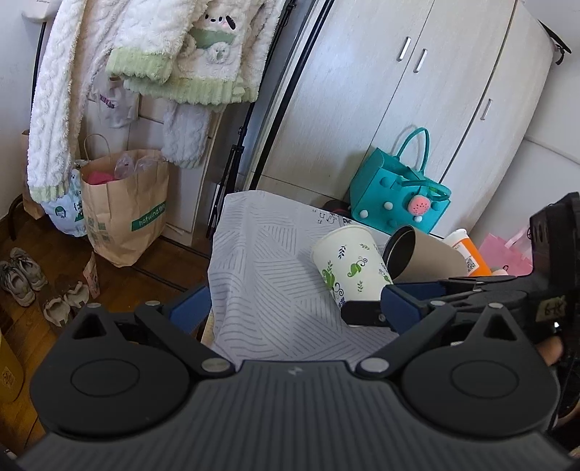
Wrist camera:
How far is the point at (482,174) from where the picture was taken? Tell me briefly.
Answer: The camera is separated from the point at (482,174) by 94.7 cm.
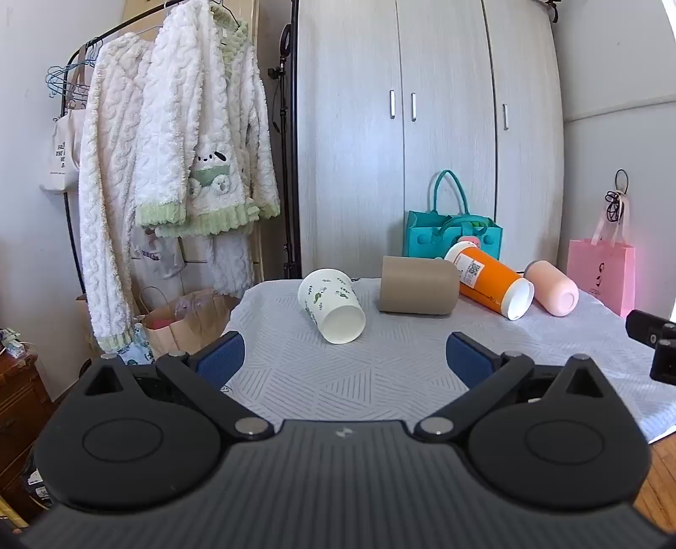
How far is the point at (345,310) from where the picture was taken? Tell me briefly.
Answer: The camera is separated from the point at (345,310) by 33.8 cm.
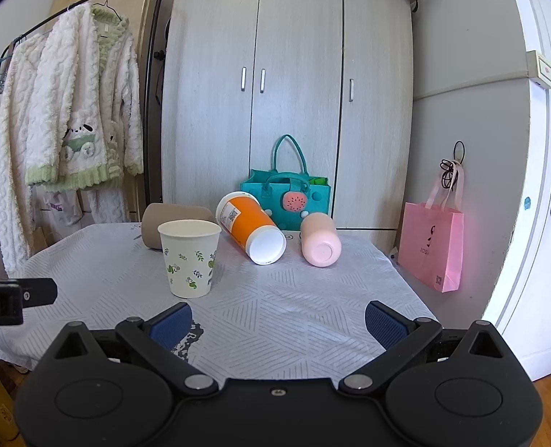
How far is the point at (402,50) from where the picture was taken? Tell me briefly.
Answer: The camera is separated from the point at (402,50) by 92.6 cm.
